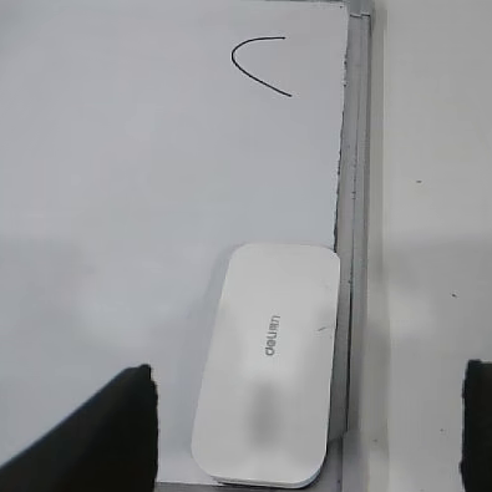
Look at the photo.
Prompt: Grasp planning: width of the white plastic eraser? (Unit: inches) Number only.
Response: 2.2

